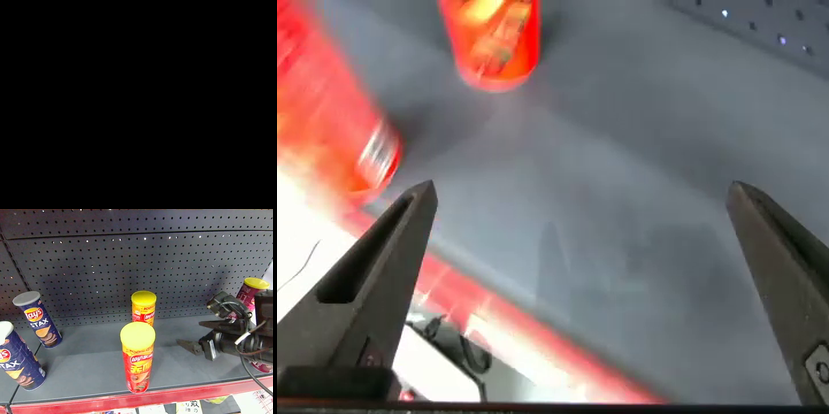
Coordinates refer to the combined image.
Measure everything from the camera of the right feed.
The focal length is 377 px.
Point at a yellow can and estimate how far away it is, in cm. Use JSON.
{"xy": [488, 39], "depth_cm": 25.1}
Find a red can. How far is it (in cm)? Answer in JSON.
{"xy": [299, 104], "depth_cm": 17.4}
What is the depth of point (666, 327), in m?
0.242
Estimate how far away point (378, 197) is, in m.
0.264
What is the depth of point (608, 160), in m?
0.285
